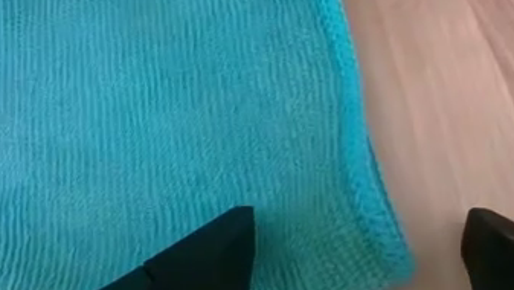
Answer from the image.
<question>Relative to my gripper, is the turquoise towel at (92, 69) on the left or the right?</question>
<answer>Left</answer>
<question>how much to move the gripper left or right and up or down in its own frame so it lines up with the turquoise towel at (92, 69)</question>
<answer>Left: 7.3 cm, up: 2.9 cm</answer>
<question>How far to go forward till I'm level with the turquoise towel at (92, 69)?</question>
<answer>3.9 cm</answer>
